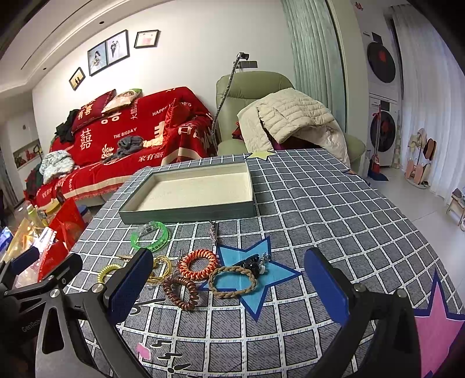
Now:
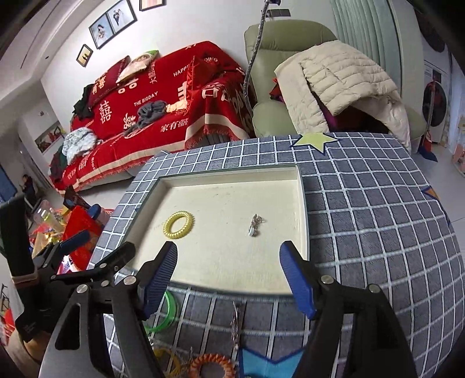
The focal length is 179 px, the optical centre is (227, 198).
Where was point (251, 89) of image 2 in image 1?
[217, 133]
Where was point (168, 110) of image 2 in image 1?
[144, 145]
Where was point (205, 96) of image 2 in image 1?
[180, 132]
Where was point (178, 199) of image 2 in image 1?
[166, 186]
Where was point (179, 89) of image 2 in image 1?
[155, 128]
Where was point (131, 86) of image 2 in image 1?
[113, 119]
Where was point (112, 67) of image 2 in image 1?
[100, 97]
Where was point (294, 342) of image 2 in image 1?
[255, 238]
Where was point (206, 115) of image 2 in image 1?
[180, 148]
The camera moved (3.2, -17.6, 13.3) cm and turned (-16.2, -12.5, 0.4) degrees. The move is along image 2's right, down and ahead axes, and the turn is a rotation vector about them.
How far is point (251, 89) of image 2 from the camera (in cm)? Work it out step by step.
Match in image 1: (217, 133)
Lens distortion: too large to triangulate
Depth ≈ 130.6 cm
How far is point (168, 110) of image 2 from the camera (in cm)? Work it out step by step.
Match in image 1: (144, 145)
Lens distortion: too large to triangulate
Depth ≈ 127.2 cm
